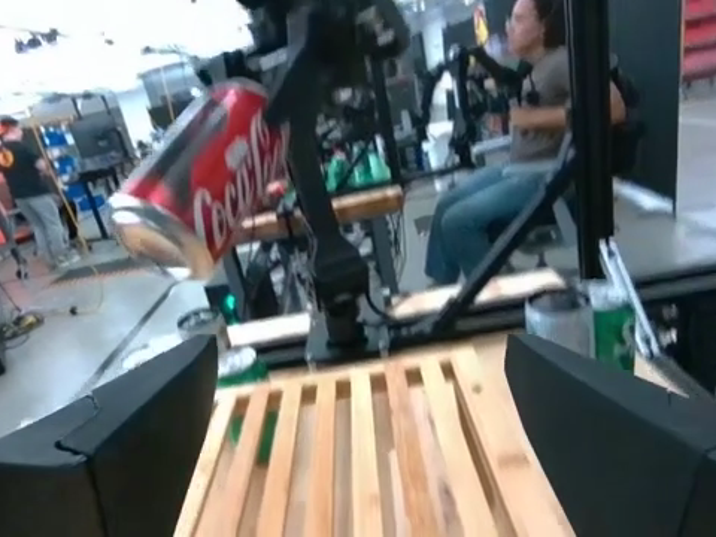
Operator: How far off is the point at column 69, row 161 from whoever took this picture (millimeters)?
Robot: 4700
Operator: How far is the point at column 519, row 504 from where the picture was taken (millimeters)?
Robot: 252
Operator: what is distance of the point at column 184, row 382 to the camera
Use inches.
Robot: 3.3
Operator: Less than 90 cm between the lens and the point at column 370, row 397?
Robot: Yep.
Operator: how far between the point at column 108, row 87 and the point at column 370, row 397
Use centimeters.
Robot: 531.7
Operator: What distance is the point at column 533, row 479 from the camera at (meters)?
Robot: 0.266
